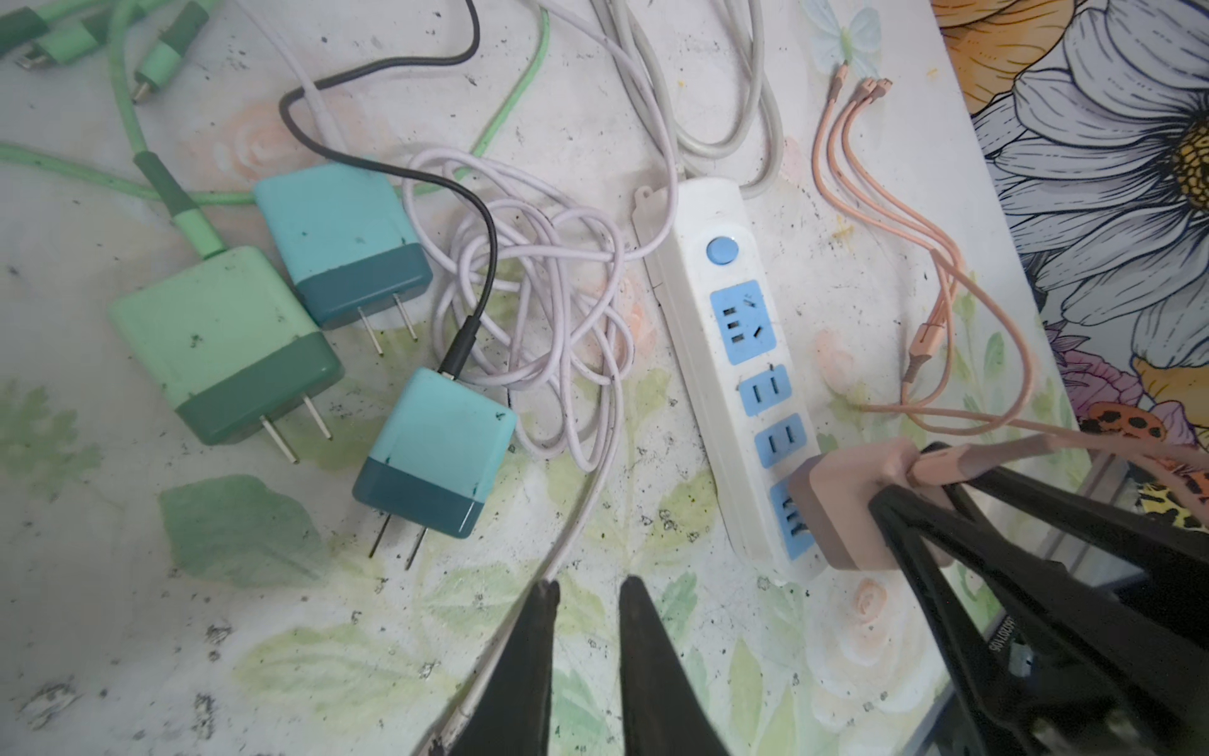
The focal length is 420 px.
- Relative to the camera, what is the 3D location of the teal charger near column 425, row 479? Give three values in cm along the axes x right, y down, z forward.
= -5.4, 3.5, 14.0
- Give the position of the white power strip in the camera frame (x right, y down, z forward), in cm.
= 5.6, -4.2, 20.3
